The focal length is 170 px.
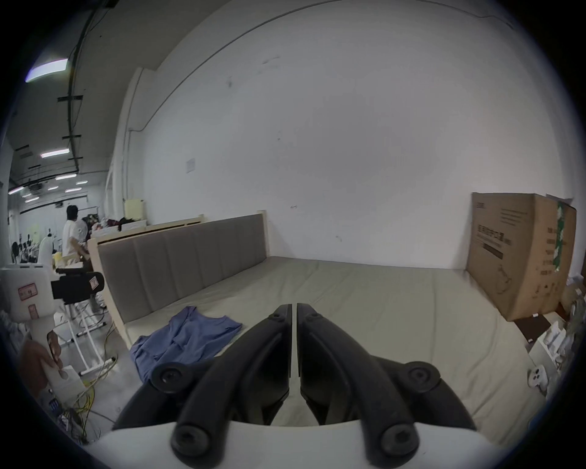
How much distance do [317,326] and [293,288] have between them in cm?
80.2

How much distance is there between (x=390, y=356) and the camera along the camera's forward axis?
361 millimetres

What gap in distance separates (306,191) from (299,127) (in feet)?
1.634

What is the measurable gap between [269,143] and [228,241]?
839 millimetres

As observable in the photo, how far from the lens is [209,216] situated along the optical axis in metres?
1.774

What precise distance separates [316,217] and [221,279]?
2.489 ft

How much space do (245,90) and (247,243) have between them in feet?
4.904

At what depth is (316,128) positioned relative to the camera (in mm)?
1079

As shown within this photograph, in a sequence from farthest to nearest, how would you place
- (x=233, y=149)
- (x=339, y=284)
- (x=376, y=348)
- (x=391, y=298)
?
(x=233, y=149), (x=339, y=284), (x=391, y=298), (x=376, y=348)

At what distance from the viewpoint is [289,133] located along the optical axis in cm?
117.9

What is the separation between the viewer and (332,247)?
120.4cm

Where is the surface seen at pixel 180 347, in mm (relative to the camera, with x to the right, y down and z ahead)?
(-369, 370, 411)

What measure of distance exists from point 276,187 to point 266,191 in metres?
0.101

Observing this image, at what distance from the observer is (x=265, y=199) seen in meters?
1.392

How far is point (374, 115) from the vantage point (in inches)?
34.51

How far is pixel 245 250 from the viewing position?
1.184m

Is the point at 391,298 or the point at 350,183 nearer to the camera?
the point at 391,298

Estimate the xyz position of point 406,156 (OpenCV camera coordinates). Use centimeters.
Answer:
(69.8, -48.3, 85.2)

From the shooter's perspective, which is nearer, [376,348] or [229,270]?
[376,348]

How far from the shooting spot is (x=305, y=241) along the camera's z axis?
129.4 cm

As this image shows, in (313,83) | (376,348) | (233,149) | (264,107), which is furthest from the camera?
(233,149)

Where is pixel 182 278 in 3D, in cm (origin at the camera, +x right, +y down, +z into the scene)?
(-56.3, 22.6, 75.6)

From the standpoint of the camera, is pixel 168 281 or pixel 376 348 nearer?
pixel 376 348
